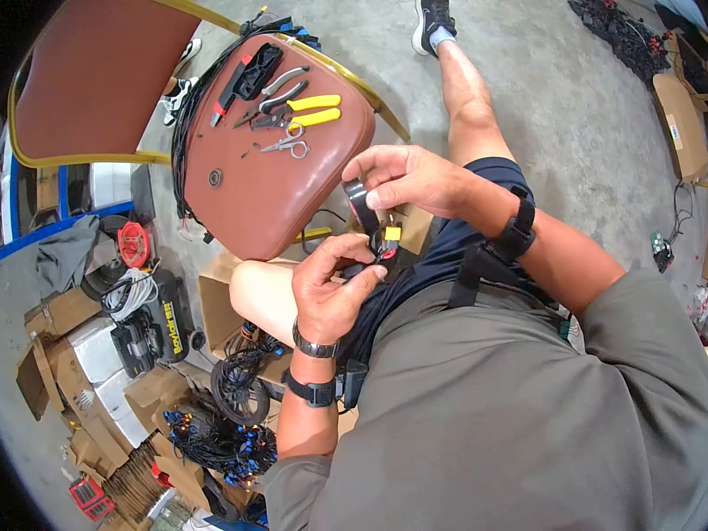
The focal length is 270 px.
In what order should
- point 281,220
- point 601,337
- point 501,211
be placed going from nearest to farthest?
point 601,337, point 501,211, point 281,220

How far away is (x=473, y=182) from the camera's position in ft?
0.842

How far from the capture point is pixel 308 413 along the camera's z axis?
0.311m

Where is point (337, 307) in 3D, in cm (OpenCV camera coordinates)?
(-1.7, 4.3, 27.4)

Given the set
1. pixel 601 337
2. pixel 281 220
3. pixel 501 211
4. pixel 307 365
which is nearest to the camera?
pixel 601 337

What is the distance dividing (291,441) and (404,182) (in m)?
0.354

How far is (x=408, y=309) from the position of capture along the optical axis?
36.9cm

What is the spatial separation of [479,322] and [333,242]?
0.565 ft

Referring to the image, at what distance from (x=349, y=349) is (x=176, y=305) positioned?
118.9cm

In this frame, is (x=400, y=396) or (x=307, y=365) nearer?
(x=400, y=396)

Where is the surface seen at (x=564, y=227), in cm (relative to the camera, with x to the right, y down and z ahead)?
(23.4, -4.4, 23.6)

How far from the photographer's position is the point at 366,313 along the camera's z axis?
47.1 centimetres

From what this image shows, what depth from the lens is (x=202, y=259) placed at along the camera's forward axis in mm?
1163

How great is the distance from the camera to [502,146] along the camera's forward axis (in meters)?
0.432

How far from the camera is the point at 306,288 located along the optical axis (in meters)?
0.267

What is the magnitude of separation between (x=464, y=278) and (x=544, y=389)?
0.688ft

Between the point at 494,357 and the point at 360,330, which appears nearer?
the point at 494,357

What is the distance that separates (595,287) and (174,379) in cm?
191.0

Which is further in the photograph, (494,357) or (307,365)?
(307,365)

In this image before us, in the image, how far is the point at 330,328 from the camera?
0.284 metres

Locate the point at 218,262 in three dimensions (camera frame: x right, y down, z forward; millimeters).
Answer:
(-445, -12, 811)

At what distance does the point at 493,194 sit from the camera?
252mm

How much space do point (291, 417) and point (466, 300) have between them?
0.275m
